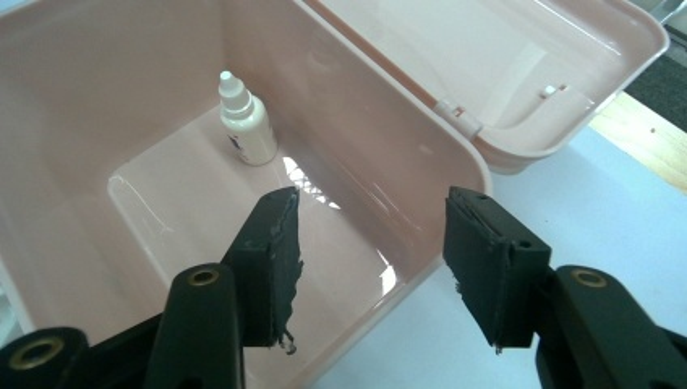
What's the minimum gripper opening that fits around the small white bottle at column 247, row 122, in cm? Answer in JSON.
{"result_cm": 3}
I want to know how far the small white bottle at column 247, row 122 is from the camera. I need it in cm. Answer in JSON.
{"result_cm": 23}
